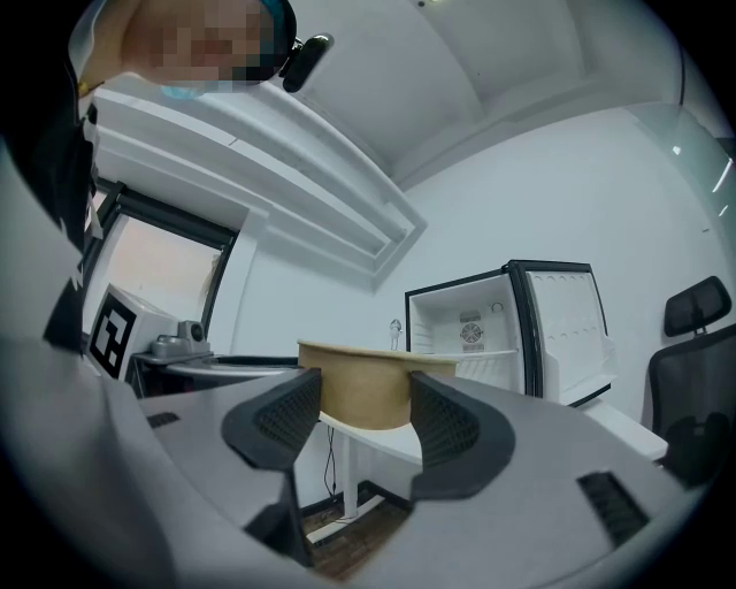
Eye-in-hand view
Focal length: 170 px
<question>Would you say the container located at (366, 391) or the mini fridge located at (506, 329) is farther from the camera?</question>
<answer>The mini fridge.</answer>
<question>Let me check the distance from the point at (355, 237) to the mini fridge located at (506, 329). Give it in millimeters.</question>
<answer>1190 mm.</answer>
<question>Nearer to camera: the point at (406, 440), or the point at (441, 182)?</question>
<answer>The point at (406, 440).</answer>
<question>Which would the camera see as farther away: the point at (462, 387) or the point at (355, 237)?</question>
<answer>The point at (355, 237).</answer>
<question>What's the camera depth reading for the point at (461, 281), in millimeters?</question>
<answer>575 mm.</answer>
<question>From the camera's point of view, is the point at (374, 246) or the point at (426, 446) farther away?</question>
<answer>The point at (374, 246).</answer>
